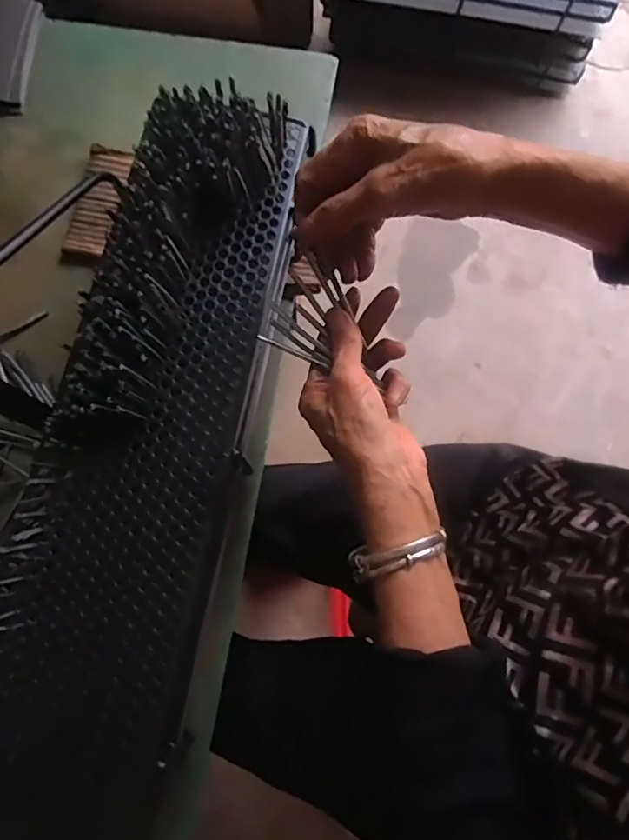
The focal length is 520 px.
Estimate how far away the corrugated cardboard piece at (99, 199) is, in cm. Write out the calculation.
Opposite edges: (113, 148), (81, 256)
Actual span ≈ 11.4 cm
Span in pixels = √((113 − 81)² + (256 − 148)²) = 113 px
Distance from the camera = focal length × actual span / span in pixels = 520 × 11.4 / 113 = 52.5 cm
